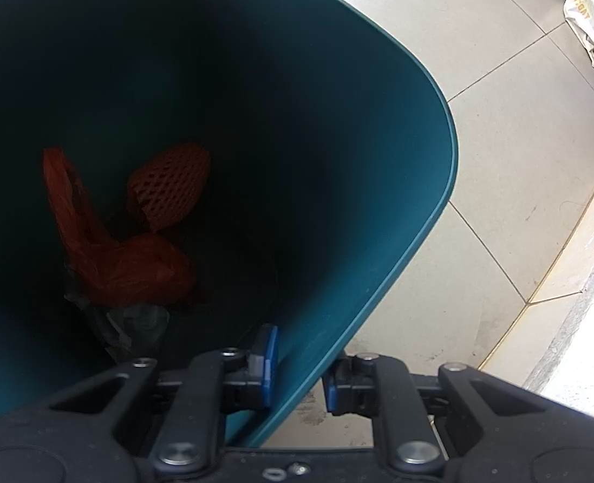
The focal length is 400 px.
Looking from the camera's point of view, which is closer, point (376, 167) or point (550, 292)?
point (376, 167)

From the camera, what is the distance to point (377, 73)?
0.486 ft

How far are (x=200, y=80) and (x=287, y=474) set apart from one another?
23.6 centimetres

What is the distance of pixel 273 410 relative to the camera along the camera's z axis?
9.6cm

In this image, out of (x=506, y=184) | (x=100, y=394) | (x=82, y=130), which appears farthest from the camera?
(x=506, y=184)

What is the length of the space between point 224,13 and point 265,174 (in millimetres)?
113

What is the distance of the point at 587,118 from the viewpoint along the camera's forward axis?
62.8cm

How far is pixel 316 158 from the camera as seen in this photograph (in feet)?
0.709

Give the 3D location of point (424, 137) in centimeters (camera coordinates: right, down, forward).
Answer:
(4.7, -3.9, 14.1)

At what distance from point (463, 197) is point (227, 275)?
0.321 meters

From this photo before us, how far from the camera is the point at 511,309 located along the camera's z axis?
45.5cm

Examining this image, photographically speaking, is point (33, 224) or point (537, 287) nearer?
point (33, 224)

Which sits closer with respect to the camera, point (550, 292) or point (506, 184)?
point (550, 292)

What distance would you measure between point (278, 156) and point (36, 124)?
0.491ft

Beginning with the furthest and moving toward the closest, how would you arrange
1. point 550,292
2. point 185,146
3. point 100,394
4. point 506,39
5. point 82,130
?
point 506,39 → point 550,292 → point 185,146 → point 82,130 → point 100,394

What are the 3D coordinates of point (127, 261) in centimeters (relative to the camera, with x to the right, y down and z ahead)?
(-12.9, 1.5, 28.7)

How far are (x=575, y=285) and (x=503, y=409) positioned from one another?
0.437 m

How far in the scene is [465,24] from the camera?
612mm

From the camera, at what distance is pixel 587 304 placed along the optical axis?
1.200ft

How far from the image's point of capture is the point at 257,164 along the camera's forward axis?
0.864 ft

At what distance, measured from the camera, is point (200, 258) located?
35.0 cm

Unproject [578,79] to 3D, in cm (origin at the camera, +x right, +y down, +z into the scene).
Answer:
(61.6, -35.6, 66.7)

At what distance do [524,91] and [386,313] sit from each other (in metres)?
0.493
